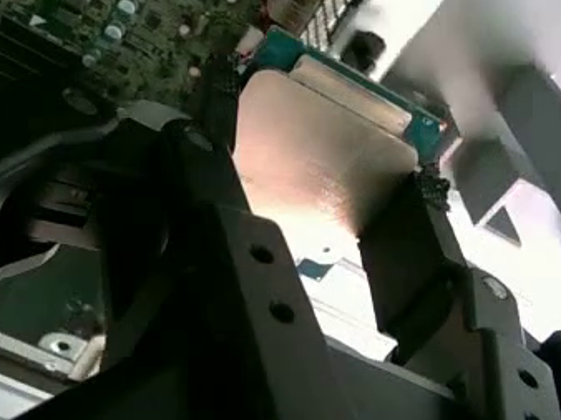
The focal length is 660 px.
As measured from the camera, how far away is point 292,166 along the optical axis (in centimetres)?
14.5

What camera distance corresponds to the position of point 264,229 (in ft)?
0.300

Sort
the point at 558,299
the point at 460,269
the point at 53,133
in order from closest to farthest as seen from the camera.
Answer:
the point at 53,133 < the point at 460,269 < the point at 558,299

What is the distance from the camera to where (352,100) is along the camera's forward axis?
0.139m

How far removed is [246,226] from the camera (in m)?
0.090

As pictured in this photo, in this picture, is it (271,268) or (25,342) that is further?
(25,342)

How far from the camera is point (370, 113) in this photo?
14.0 centimetres

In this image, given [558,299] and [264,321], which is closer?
[264,321]

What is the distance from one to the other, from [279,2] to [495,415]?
0.251 m

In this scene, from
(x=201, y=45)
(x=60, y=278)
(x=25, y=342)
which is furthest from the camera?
(x=201, y=45)

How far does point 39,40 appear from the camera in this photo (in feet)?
1.069

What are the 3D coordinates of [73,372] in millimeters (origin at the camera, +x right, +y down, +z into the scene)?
(-77, 61, 245)

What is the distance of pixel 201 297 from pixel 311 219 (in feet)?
0.241

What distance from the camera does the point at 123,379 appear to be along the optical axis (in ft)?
0.236

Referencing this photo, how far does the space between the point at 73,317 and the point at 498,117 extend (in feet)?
0.824

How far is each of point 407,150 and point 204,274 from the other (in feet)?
0.243

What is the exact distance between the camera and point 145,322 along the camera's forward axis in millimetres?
92

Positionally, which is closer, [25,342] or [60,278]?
[25,342]

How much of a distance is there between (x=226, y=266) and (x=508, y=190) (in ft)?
0.973

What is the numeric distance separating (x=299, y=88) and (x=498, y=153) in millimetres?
262

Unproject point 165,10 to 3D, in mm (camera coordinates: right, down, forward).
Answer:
(-56, -98, 319)

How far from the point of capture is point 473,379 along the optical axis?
95 millimetres

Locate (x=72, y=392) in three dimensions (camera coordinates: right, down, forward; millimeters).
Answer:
(-22, 19, 69)
